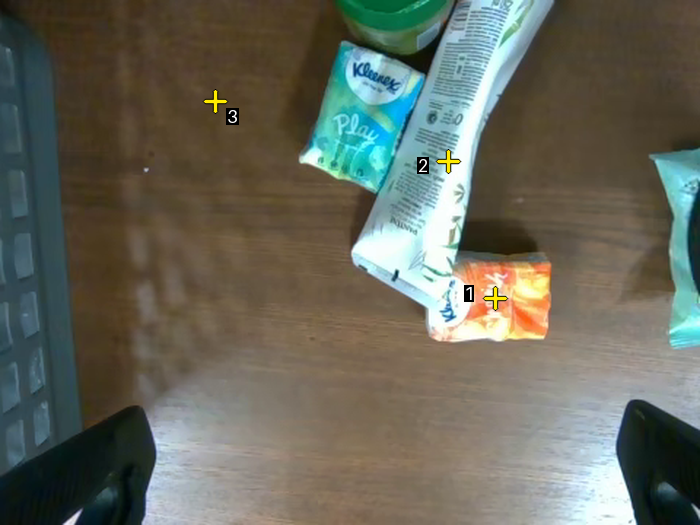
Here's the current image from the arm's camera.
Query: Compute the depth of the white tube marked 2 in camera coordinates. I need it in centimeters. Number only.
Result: 25.1
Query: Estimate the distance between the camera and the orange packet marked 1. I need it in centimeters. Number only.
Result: 28.4
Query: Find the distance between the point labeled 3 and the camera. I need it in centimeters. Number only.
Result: 31.4
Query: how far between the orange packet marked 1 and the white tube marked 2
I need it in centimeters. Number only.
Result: 9.0
